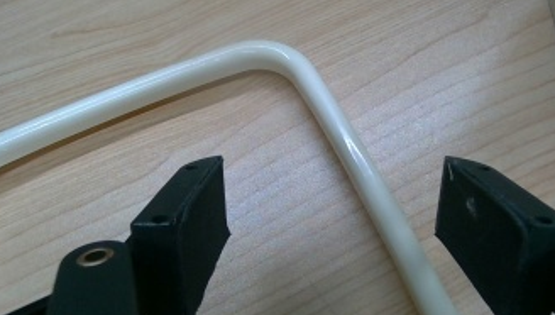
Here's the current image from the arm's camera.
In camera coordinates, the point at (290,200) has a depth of 13.8 cm.
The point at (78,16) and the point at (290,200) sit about 15.1 cm from each other.
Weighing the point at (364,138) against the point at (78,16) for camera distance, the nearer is the point at (364,138).
